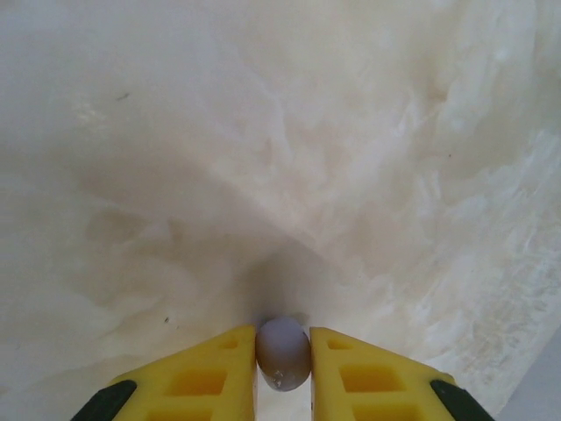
Would you say pixel (91, 404) or pixel (309, 394) is farther from the camera? pixel (309, 394)
Report the depth value at pixel (554, 187). Give it in cm. Digits only. 18.7
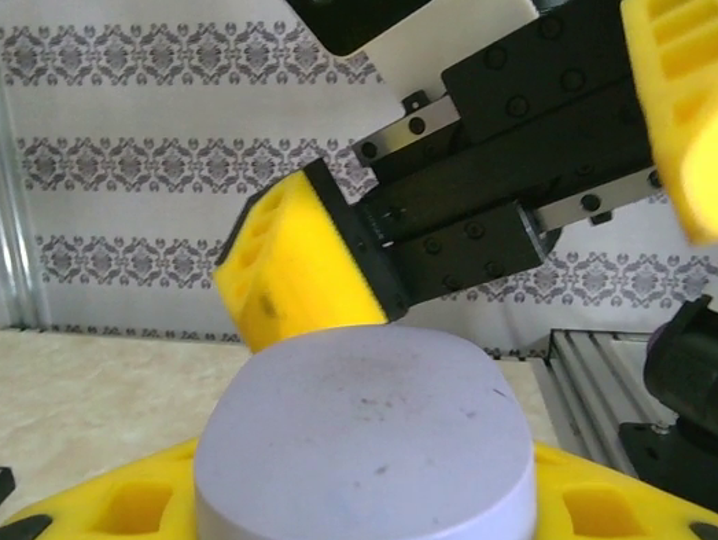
Would you say pixel (584, 487) or pixel (192, 241) is farther from the camera? pixel (192, 241)
Report the depth value at pixel (172, 19). Give it in cm. Digits only. 63.4
